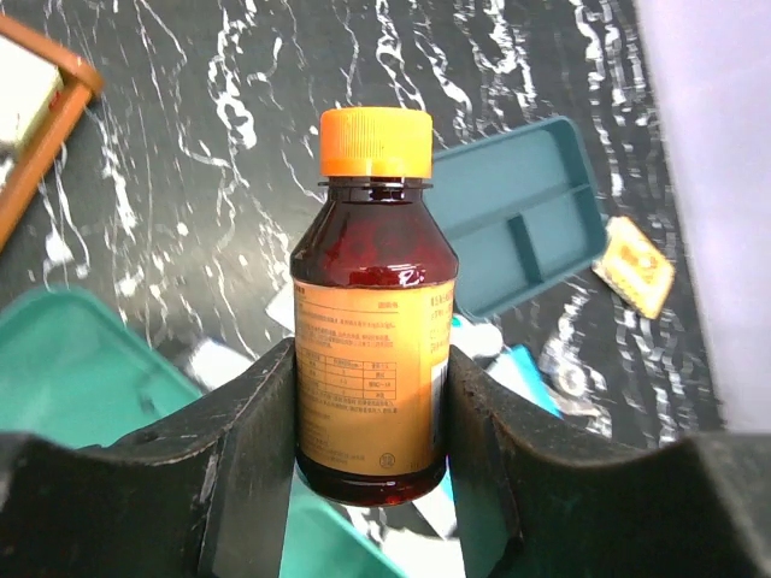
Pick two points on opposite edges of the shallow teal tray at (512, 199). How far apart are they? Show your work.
True size ≈ 16.2 cm
Opposite edges: (493, 137), (541, 291)
Size in the image = sqrt((541 - 493)^2 + (291 - 137)^2) = 161 px
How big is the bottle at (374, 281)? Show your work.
True size ≈ 9.7 cm
Opposite edges: (374, 107), (374, 505)
Size in the image = 505 - 107 = 398 px
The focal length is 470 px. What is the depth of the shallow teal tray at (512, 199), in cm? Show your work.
Distance from the camera = focal length * true size / size in the image = 470 * 16.2 / 161 = 47.3 cm
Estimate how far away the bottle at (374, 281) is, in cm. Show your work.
Distance from the camera = focal length * true size / size in the image = 470 * 9.7 / 398 = 11.5 cm
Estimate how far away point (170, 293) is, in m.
0.341
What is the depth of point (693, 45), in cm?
59.4
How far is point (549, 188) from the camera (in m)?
0.509
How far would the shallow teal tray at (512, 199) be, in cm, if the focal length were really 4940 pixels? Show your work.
Distance from the camera = focal length * true size / size in the image = 4940 * 16.2 / 161 = 497.1 cm
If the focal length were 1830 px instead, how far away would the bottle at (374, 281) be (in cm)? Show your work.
Distance from the camera = focal length * true size / size in the image = 1830 * 9.7 / 398 = 44.6 cm
